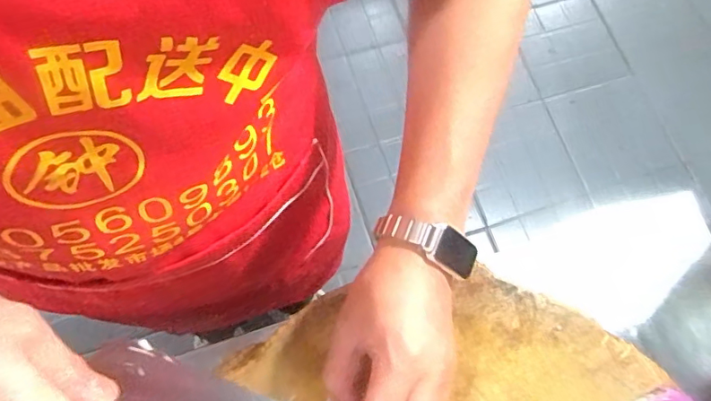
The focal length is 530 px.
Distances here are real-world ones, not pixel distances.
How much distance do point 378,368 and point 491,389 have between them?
0.113 metres

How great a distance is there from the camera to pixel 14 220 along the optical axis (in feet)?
0.812

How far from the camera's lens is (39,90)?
191mm

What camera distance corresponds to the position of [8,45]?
0.562 ft

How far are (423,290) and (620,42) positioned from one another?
6.252ft

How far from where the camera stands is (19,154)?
0.694 feet

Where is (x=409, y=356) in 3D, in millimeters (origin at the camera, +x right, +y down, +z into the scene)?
(29, 86, 290)

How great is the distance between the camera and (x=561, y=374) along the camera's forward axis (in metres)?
0.365

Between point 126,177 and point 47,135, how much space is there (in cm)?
4.8

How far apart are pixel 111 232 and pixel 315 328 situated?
14.9 centimetres

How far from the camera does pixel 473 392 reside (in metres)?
0.362

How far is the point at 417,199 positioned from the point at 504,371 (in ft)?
0.444

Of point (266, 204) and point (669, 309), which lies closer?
point (266, 204)

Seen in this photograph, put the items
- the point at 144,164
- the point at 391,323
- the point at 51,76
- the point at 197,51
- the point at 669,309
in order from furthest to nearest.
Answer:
the point at 669,309 → the point at 391,323 → the point at 144,164 → the point at 197,51 → the point at 51,76

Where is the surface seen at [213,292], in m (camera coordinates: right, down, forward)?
(-0.123, 0.080, 0.460)

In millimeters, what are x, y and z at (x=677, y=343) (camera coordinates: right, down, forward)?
(345, 153, 566)

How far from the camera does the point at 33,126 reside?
0.665 ft

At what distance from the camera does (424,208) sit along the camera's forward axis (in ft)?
1.127

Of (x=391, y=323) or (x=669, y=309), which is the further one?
(x=669, y=309)

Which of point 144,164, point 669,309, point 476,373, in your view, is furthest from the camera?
point 669,309

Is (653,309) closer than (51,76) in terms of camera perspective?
No

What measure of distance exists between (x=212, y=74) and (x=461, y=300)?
0.235 metres

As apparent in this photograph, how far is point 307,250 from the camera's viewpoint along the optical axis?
53.7cm
